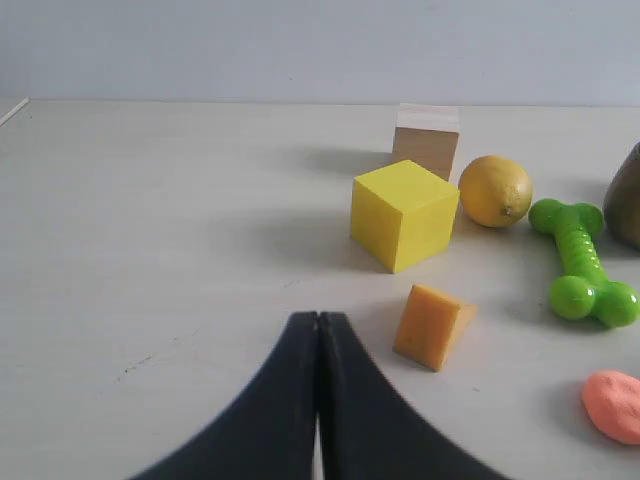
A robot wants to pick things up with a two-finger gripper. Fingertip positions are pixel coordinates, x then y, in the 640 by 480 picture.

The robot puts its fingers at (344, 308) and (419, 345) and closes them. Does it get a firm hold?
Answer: No

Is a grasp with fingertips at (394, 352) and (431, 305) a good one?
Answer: Yes

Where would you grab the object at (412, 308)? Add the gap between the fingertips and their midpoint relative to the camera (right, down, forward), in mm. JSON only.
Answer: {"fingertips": [[380, 316], [476, 351]], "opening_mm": 63, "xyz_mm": [70, 74, 317]}

